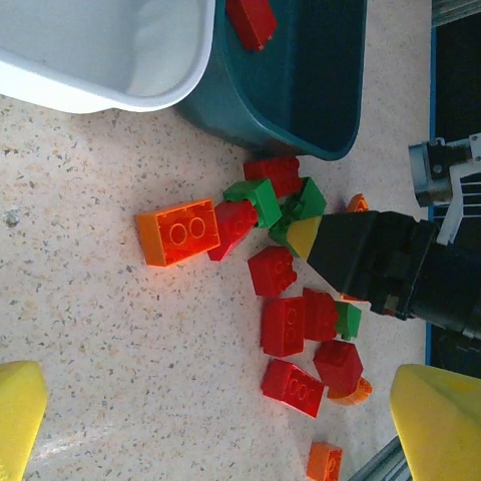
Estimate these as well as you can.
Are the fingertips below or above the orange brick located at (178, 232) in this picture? below
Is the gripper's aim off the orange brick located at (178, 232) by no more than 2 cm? no
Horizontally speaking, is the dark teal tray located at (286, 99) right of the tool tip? yes
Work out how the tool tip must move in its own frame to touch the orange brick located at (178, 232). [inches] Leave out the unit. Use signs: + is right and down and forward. [-0.9, 1.2, 5.7]
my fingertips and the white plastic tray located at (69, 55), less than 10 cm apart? no
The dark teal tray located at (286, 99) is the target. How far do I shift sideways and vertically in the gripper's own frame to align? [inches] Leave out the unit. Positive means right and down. [2.3, -1.1]
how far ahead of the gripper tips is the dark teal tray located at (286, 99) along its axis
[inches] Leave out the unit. 11.5
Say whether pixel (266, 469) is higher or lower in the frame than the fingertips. lower
